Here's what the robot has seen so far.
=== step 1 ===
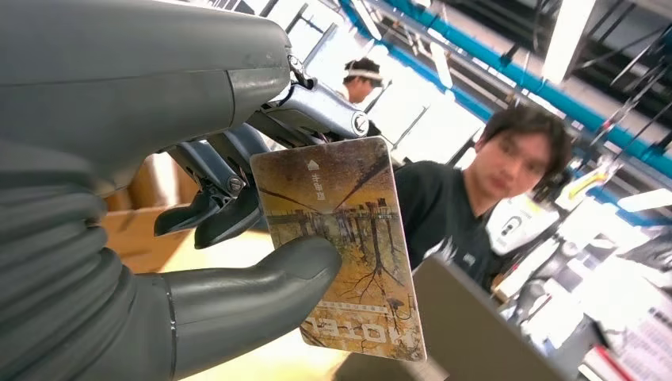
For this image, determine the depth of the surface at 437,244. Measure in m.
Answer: ~0.783 m.
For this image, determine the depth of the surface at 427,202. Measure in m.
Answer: ~0.775 m.
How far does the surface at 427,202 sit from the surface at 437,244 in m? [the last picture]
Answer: ~0.100 m.
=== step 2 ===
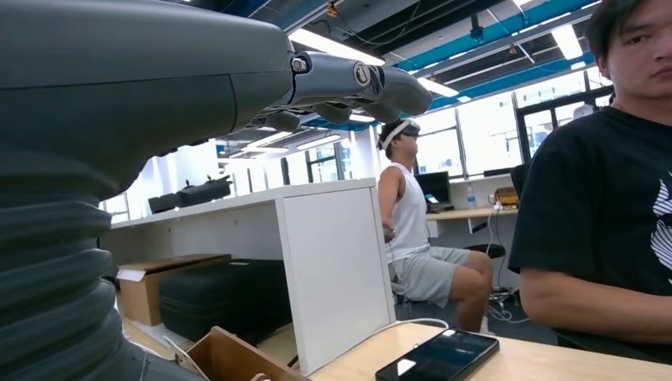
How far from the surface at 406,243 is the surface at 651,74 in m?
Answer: ~1.060 m.
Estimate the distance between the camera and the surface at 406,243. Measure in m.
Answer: ~1.480 m.
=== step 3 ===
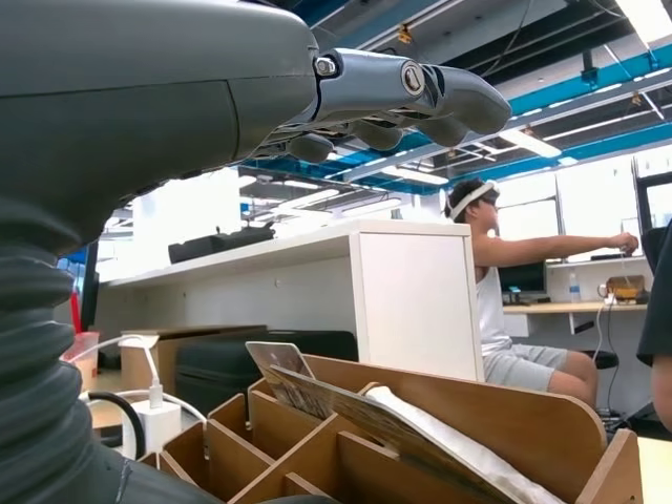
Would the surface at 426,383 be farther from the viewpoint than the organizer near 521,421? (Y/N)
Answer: Y.
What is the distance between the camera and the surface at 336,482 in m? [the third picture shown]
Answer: ~0.168 m.
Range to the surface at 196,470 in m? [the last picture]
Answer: ~0.235 m.
